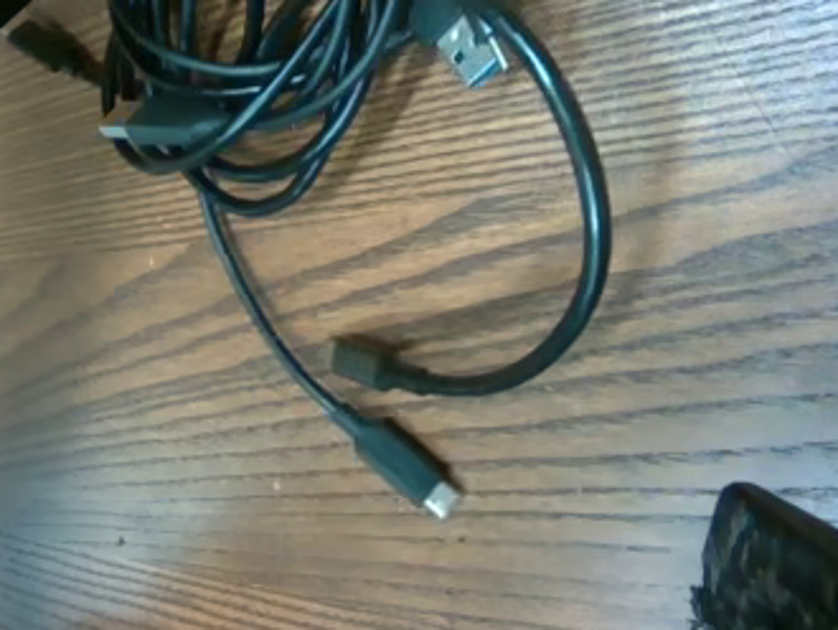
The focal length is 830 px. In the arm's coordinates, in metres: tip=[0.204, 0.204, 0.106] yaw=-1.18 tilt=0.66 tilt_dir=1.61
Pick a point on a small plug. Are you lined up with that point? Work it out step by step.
Small plug: pixel (369, 364)
Spot straight below the gripper: (591, 302)
Error right in the picture ~ -0.063 m
Error up in the picture ~ -0.033 m
Picture right, in the arm's axes = (cos(yaw), sin(yaw)) = (cos(-1.18), sin(-1.18)) = (0.381, -0.925)
Picture up, in the arm's axes = (-sin(yaw), cos(yaw)) = (0.925, 0.381)
Move = error right * picture right + error up * picture up = -0.063 * (0.381, -0.925) + (-0.033) * (0.925, 0.381) = (-0.055, 0.046) m
Goal = tip + move = (0.204, 0.204) + (-0.055, 0.046) = (0.149, 0.250) m
Length of the move = sqrt((-0.055)**2 + 0.046**2) = 0.072 m
Lined up (within 0.02 m)? 0.072 >= 0.02, so no
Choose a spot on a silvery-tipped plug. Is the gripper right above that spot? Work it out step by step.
Silvery-tipped plug: pixel (471, 46)
Spot straight below the gripper: (591, 302)
Error right in the picture ~ -0.034 m
Error up in the picture ~ 0.053 m
Picture right, in the arm's axes = (cos(yaw), sin(yaw)) = (cos(-1.18), sin(-1.18)) = (0.381, -0.925)
Picture up, in the arm's axes = (-sin(yaw), cos(yaw)) = (0.925, 0.381)
Move = error right * picture right + error up * picture up = -0.034 * (0.381, -0.925) + 0.053 * (0.925, 0.381) = (0.036, 0.052) m
Goal = tip + move = (0.204, 0.204) + (0.036, 0.052) = (0.240, 0.256) m
Length of the move = sqrt(0.036**2 + 0.052**2) = 0.063 m
Lined up (within 0.02 m)? 0.063 >= 0.02, so no
